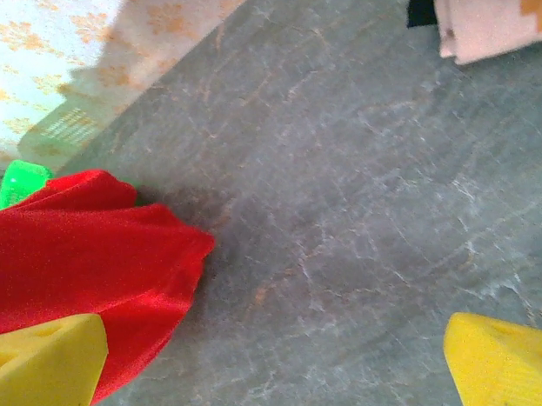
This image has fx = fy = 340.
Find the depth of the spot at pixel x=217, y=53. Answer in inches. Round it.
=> Roughly 17 in.
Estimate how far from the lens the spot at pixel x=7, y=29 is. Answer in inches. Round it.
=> The spot at pixel x=7, y=29 sits about 17 in away.
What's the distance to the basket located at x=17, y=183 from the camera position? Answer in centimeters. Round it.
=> The camera is 63 cm from the basket located at x=17, y=183.
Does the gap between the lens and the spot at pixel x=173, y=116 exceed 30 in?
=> no
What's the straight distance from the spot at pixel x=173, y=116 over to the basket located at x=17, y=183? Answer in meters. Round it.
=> roughly 0.38 m
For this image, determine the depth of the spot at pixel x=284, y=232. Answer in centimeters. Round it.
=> It's roughly 33 cm from the lens.
